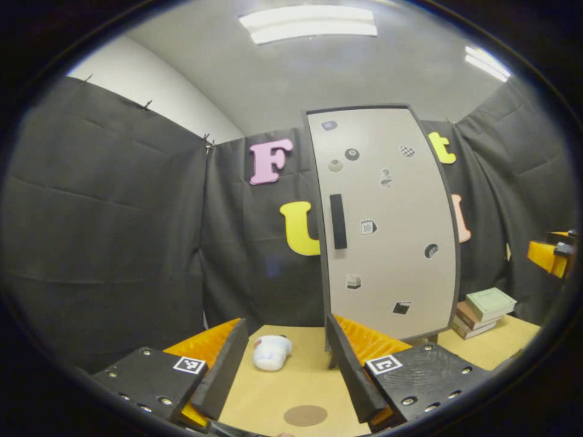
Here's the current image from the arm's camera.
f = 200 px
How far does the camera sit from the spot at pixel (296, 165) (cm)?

About 119.7 cm.

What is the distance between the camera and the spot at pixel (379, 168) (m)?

About 0.477 m.

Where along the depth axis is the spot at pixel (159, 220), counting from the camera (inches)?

About 35.0 in.

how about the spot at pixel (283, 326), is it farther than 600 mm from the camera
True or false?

True.

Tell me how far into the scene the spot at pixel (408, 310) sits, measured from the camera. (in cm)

About 37.3 cm.

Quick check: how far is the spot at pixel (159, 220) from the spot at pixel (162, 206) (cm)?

About 9.8 cm.

